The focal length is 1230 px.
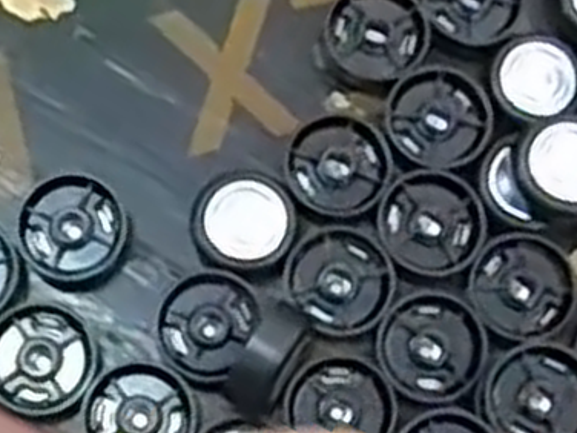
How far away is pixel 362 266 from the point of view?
27.6cm

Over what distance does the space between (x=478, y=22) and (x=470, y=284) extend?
6.4 centimetres

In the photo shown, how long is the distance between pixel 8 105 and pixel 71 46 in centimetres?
2.1

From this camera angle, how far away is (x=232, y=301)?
0.272m

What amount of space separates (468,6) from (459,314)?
7.4 centimetres

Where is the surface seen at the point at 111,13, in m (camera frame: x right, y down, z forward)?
(-0.043, -0.049, 0.295)

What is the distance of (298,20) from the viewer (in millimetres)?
298

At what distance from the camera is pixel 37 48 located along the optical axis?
0.956 feet

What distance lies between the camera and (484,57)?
0.295 meters

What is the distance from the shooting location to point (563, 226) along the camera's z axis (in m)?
0.287

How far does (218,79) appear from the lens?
0.293 metres

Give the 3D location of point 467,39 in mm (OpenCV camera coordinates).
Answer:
(43, -42, 295)

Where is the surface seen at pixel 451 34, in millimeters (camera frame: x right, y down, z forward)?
(39, -43, 294)

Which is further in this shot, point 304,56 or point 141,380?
point 304,56

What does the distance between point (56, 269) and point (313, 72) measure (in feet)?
0.254

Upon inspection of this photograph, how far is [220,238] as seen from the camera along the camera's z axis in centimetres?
27.3

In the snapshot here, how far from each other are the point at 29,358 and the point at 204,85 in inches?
3.05

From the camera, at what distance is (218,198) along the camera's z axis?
27.4 cm

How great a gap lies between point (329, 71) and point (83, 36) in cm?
5.9
